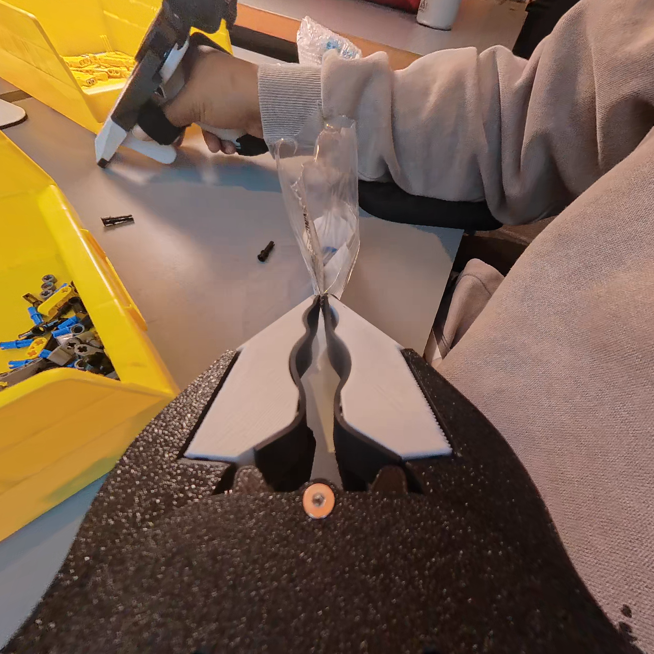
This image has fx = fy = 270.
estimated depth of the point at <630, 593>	0.085 meters
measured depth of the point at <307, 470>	0.158 meters
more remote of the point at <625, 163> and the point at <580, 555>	the point at <625, 163>
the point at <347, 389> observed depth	0.081 meters
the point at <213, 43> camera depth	0.253 meters
